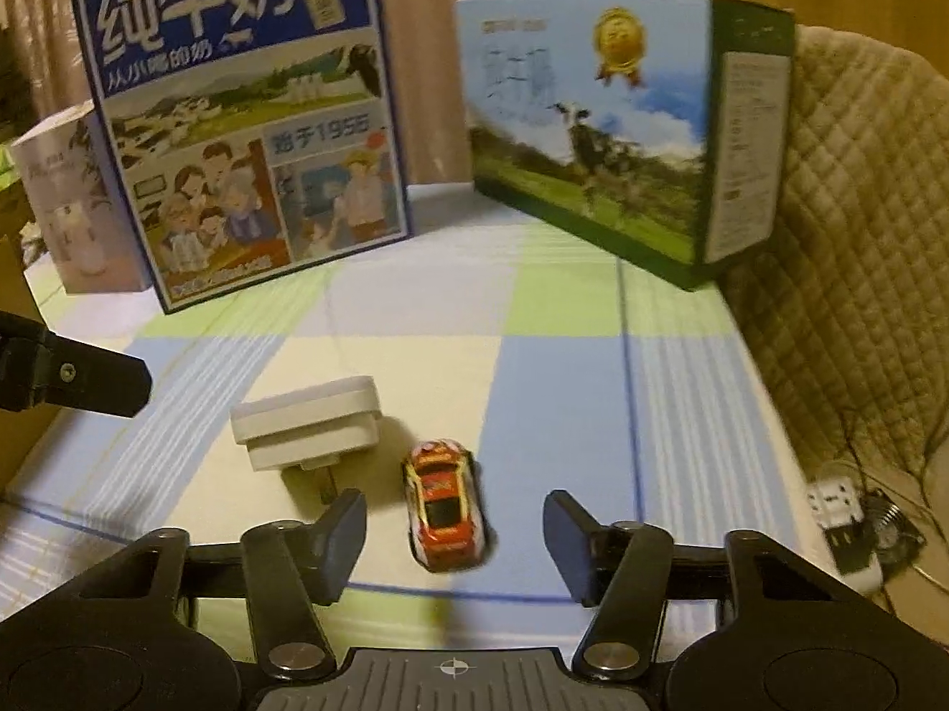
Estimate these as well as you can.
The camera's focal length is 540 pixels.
In reality, the toy car is 1.2 inches wide.
The toy car is at a depth of 8.0 inches.
A string stretched from the cardboard box at (627,118) to the toy car at (448,532) would measure 11.4 inches.
